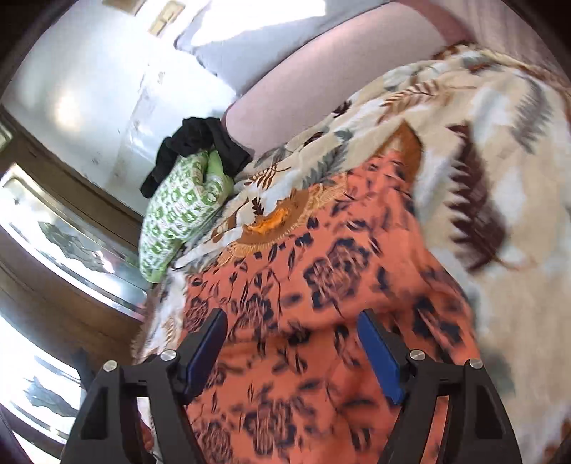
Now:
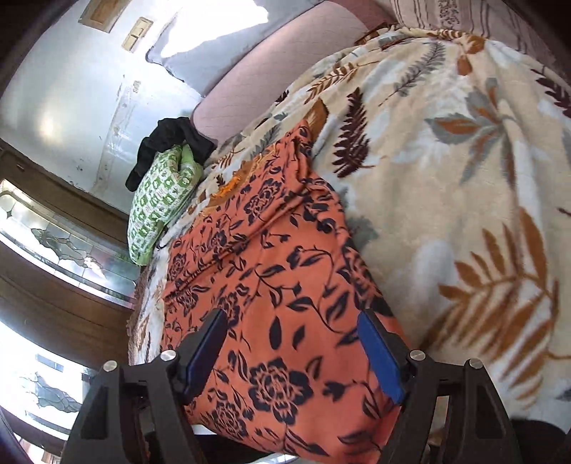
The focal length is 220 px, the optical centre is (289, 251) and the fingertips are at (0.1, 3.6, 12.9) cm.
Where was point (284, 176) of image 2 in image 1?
[378, 243]
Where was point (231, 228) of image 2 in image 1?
[282, 303]
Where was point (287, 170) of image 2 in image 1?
[385, 236]
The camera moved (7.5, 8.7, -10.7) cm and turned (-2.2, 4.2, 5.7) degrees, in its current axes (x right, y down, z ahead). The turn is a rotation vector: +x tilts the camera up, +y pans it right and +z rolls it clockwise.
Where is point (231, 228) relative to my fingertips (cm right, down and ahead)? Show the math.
In image 1: (282, 303)
Lens distortion: small
With the camera's turn undone = (282, 303) rotated by (2.2, -4.2, -5.7) degrees = (271, 296)
Shift in y = 296 - 228 = 68 px
Pixels from centre = 296 - 251 = 45 px
Depth = (focal length * move down - pixels from centre * move ahead) / shift = (220 * 8.7 - 45 * (-10.7)) / 68 = (1914 - (-481.5)) / 68 = 2395.5 / 68 = 35.2 cm
Right of the camera: about -9.6 cm
Down from the camera: about -3.6 cm
Offset = (right, down, depth) - fingertips = (-9.6, -3.6, 35.2) - (0.1, 3.6, 12.9) = (-9.7, -7.2, 22.3) cm
Between the fingers? no
